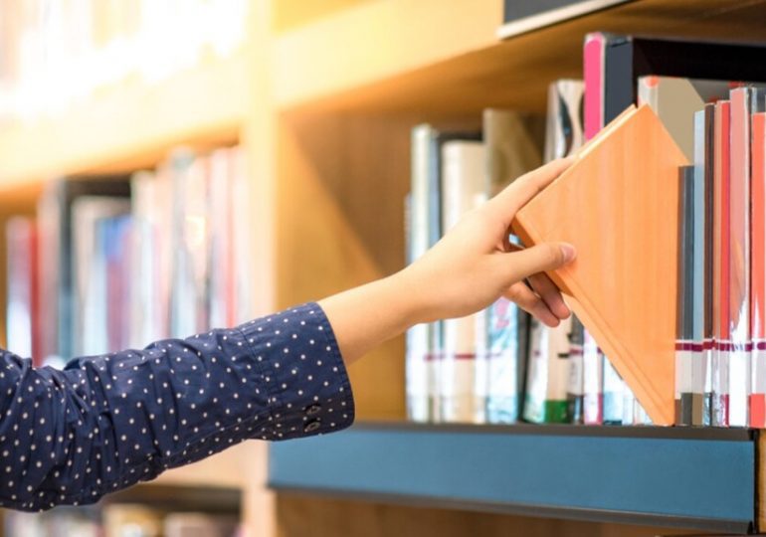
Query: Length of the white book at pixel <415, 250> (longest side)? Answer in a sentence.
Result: Lengthwise, the white book at pixel <415, 250> comes in at around 0.28 m.
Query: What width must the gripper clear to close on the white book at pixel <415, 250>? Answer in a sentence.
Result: The physical width of the white book at pixel <415, 250> comes out to 0.02 m.
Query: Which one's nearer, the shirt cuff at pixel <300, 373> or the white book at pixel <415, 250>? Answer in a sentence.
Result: In the depth comparison of the shirt cuff at pixel <300, 373> and the white book at pixel <415, 250>, the closer one is the shirt cuff.
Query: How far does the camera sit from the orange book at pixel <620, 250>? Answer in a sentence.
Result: The orange book at pixel <620, 250> sits 1.74 m from the camera.
